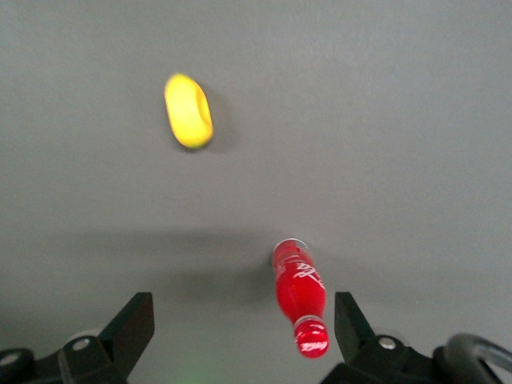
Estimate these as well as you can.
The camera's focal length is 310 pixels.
Along the viewing direction, how far away is the bottle? Round it.
Answer:
Approximately 0.29 m
What's the distance to the red cap near (312, 339) from the camera position? Round it.
Answer:
Approximately 0.23 m
How far apart, point to point, are the bottle near (299, 286) and the red cap near (312, 339)? Round it.
Answer:
Approximately 0.06 m
